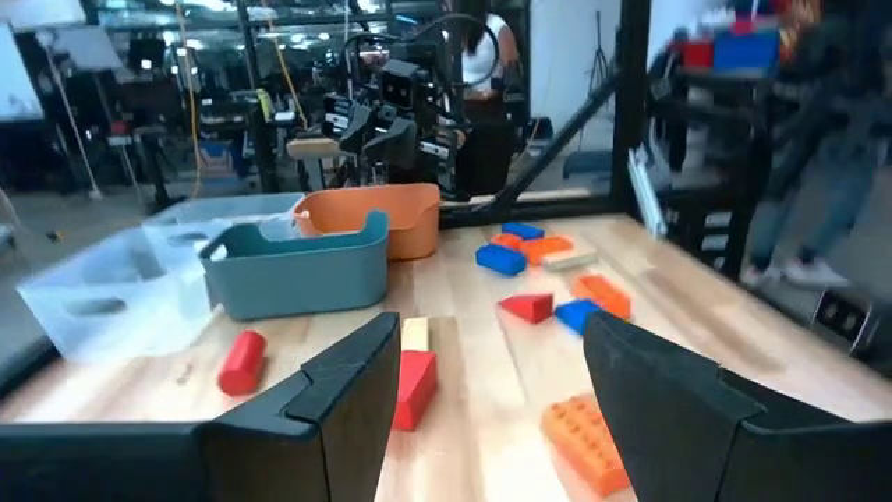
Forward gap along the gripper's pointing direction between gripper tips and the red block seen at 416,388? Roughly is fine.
Approximately 19 cm.
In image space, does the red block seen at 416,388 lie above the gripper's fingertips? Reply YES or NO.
NO.
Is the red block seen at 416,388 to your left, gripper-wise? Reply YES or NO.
YES.
